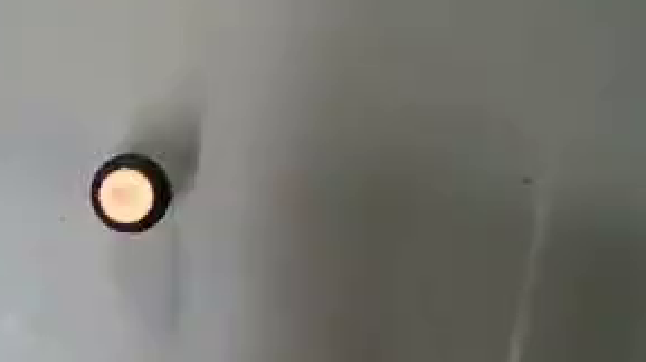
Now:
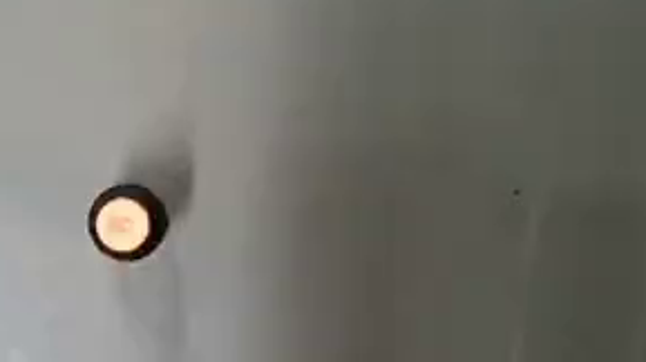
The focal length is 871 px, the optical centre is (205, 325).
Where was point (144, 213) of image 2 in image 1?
[147, 185]
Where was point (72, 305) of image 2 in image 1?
[70, 275]
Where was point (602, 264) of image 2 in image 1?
[607, 260]
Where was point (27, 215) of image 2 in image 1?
[28, 182]
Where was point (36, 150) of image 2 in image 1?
[40, 116]
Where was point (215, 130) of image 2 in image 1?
[224, 104]
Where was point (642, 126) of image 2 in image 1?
out of view
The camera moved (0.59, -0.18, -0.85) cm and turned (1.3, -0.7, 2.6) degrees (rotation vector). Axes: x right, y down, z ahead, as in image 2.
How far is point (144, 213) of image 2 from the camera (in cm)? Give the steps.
In image 1: (147, 185)
Lens distortion: small
Without the rotation = (147, 185) rotated by (-1.3, 0.7, -2.6) degrees = (152, 208)
Shift in x = 152 − 144 = 8 px, too small to triangulate
Depth by eye ≈ 47.4 cm
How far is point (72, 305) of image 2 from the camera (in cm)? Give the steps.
In image 1: (70, 275)
Lens distortion: small
Without the rotation = (70, 275) rotated by (-1.3, 0.7, -2.6) degrees = (79, 301)
Shift in x = 79 − 72 = 7 px, too small to triangulate
Depth by eye ≈ 57.2 cm
